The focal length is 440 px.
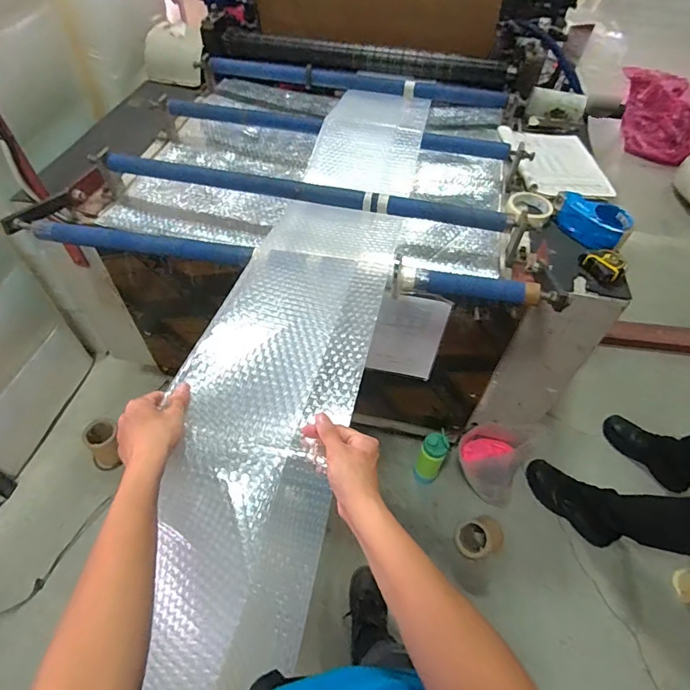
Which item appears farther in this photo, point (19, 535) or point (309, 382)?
point (19, 535)

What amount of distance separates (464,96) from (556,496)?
3.898 feet

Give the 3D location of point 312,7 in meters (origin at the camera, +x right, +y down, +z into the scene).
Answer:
(-0.098, -1.018, 1.340)

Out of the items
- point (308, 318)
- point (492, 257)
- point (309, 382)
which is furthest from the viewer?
point (492, 257)

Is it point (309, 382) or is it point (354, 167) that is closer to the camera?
point (309, 382)

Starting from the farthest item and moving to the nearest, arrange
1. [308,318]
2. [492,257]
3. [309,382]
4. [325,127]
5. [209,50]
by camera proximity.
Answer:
1. [209,50]
2. [325,127]
3. [492,257]
4. [308,318]
5. [309,382]

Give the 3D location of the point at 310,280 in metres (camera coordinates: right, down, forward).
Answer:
(-0.054, -0.101, 0.703)

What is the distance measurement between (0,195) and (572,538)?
5.929 feet

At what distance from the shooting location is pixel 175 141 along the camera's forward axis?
1133 millimetres

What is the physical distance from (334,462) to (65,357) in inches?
54.00

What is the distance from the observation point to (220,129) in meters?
1.162

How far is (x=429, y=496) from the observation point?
136.1 centimetres

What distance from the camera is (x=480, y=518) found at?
1244 millimetres

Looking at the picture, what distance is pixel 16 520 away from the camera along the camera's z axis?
4.472ft

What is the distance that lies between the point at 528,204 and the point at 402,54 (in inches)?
24.86

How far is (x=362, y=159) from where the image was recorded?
96.0cm

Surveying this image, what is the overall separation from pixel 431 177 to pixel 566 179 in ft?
1.104

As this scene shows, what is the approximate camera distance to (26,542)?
1.387 metres

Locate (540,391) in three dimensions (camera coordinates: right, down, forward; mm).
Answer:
(493, 118, 1122)

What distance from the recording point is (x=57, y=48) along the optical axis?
122.6cm

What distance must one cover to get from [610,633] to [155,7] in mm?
2295

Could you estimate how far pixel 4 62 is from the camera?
3.573 feet
